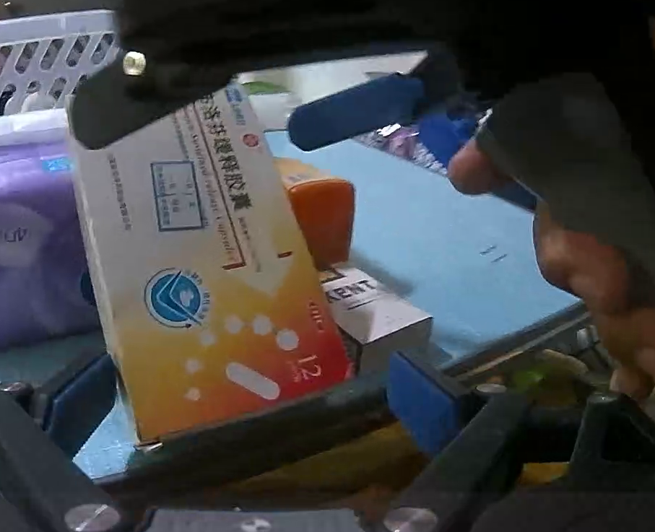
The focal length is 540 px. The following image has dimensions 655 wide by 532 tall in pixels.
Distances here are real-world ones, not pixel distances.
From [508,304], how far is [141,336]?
0.171 m

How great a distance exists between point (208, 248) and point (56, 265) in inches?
2.66

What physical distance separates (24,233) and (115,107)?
0.271 feet

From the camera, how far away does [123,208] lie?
15.5 cm

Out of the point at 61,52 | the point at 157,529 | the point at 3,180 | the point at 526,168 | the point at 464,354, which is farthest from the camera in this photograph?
the point at 61,52

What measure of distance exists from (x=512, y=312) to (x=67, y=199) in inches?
7.65

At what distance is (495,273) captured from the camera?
272mm

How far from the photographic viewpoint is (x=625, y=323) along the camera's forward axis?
0.372ft

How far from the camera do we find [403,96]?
18.2 cm

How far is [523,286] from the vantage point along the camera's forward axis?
0.261m

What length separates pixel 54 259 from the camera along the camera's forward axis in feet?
0.595

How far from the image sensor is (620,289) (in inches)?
4.29

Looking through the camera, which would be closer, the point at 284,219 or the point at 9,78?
the point at 284,219

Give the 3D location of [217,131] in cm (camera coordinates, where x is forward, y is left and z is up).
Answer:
(18.0, 3.8, 4.7)

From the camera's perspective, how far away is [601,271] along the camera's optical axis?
110 mm

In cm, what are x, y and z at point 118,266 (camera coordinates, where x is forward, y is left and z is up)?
(14.8, 6.0, 0.0)

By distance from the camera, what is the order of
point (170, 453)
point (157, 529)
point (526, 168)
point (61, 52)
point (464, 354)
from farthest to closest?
point (61, 52) > point (464, 354) > point (170, 453) > point (526, 168) > point (157, 529)

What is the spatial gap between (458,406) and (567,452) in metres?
0.026

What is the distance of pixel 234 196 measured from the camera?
17.2cm

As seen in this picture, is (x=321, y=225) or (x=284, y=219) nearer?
(x=284, y=219)

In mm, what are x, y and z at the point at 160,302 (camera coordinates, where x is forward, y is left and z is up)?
(149, 47, -11)

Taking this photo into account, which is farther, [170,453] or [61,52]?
[61,52]

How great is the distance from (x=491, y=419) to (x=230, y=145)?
129 mm
